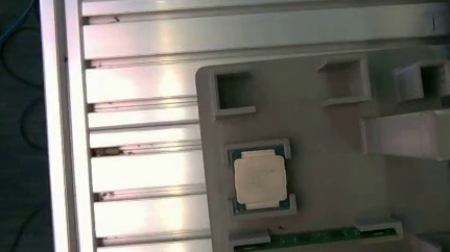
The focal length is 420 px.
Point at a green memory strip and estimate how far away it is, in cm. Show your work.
Position in the image: (338, 234)
Endpoints: (241, 245), (392, 229)
Size in the image = sqrt((392 - 241)^2 + (245 - 229)^2) = 152 px
True size ≈ 12.7 cm
Depth = focal length * true size / size in the image = 420 * 12.7 / 152 = 35.1 cm
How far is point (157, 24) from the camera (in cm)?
37.1
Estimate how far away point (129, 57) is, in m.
0.372
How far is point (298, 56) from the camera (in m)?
0.373
